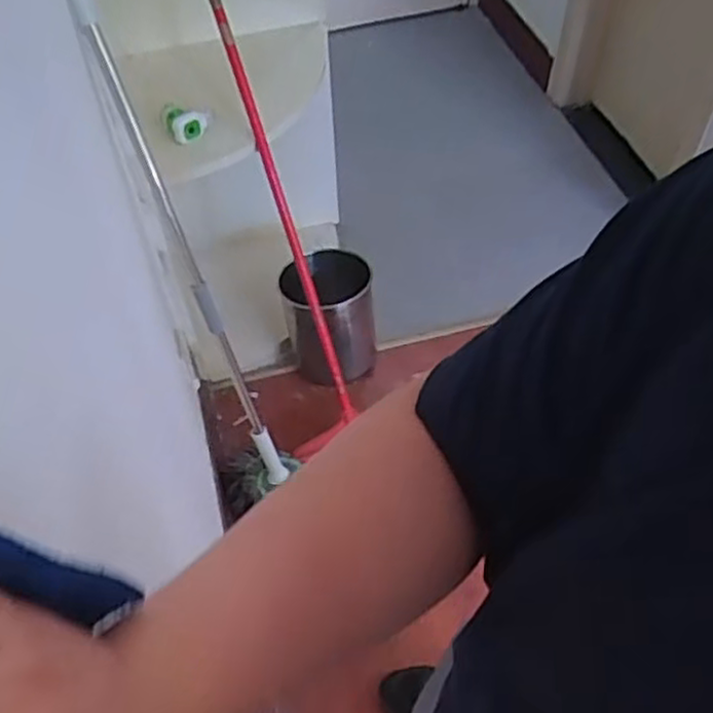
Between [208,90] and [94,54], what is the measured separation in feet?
1.137

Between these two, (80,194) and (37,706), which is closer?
(37,706)

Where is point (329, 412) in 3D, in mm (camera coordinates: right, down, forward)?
(-67, 139, 1864)

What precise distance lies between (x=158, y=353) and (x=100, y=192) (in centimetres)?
37.8

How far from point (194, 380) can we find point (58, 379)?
0.285 metres

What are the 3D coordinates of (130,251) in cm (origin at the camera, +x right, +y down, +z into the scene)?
(-43.9, -20.5, 146.3)

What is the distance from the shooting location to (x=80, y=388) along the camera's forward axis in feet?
5.311

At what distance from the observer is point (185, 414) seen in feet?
5.519

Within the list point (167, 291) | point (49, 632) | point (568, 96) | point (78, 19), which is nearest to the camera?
point (49, 632)

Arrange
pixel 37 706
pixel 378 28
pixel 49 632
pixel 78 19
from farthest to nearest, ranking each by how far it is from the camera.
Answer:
pixel 378 28
pixel 78 19
pixel 49 632
pixel 37 706

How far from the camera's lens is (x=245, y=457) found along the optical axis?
1.622 meters

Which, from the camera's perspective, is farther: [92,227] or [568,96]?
[568,96]

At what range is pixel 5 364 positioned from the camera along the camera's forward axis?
1566 millimetres

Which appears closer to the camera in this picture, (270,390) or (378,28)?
(270,390)

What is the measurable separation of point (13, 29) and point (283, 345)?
0.926 metres

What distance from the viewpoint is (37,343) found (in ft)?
5.087

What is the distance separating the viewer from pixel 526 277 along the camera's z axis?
2.441 meters

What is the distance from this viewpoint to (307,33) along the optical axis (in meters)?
1.714

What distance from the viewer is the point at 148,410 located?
166.8 centimetres

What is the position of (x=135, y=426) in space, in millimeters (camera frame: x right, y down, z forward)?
(-494, 157, 1677)

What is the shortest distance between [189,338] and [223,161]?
0.393 meters

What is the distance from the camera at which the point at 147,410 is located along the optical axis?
1.667 m

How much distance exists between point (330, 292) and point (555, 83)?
1207 millimetres
